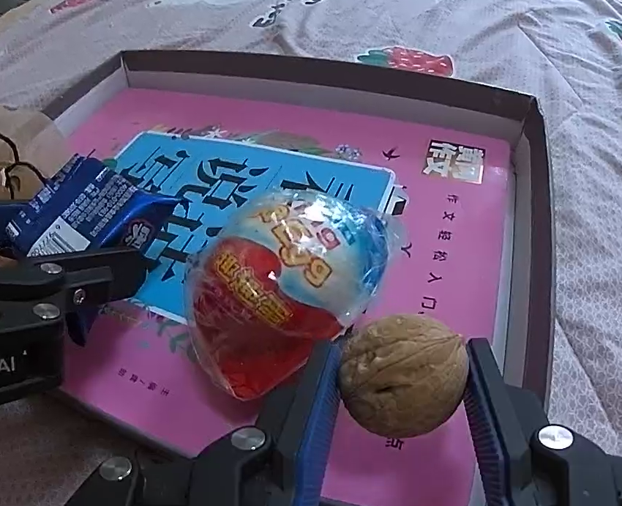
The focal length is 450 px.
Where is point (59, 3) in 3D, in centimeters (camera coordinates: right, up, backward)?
(-38.3, 34.1, -50.0)

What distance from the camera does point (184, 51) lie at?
287 mm

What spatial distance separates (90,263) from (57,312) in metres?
0.044

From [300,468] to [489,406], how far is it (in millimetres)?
39

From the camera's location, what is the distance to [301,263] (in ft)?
0.422

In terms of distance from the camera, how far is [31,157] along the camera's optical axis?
0.180 m

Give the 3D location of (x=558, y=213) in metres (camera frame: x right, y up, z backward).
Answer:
(0.123, 0.019, -0.199)

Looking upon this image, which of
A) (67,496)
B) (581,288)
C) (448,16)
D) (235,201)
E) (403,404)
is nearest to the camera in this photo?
(403,404)

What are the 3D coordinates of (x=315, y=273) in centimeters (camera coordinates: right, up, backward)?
(0.1, -0.6, -13.0)

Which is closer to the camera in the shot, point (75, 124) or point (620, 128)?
point (620, 128)

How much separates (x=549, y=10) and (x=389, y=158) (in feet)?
1.061

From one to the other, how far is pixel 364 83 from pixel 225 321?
0.181m

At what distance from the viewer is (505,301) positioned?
0.538 feet

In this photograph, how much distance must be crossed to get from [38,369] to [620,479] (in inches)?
4.84

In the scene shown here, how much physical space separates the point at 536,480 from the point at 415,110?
0.736 ft

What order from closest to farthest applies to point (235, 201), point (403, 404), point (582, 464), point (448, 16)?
point (582, 464), point (403, 404), point (235, 201), point (448, 16)

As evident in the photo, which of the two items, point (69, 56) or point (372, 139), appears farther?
point (69, 56)

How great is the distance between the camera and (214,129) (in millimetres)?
264

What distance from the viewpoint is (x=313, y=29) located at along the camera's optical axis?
1.163 ft

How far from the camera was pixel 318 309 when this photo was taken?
13.1 centimetres

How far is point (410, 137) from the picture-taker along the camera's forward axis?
24.1cm

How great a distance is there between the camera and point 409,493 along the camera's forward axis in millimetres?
120

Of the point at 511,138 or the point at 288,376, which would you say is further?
the point at 511,138
